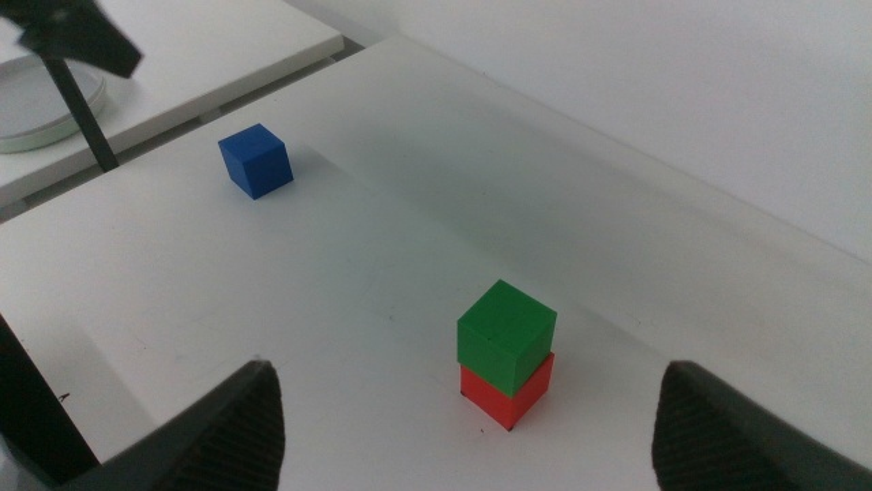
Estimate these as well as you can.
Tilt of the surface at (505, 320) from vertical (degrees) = 86
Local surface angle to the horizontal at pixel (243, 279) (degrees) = 0
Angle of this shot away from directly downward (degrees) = 42
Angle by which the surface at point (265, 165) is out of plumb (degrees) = 0
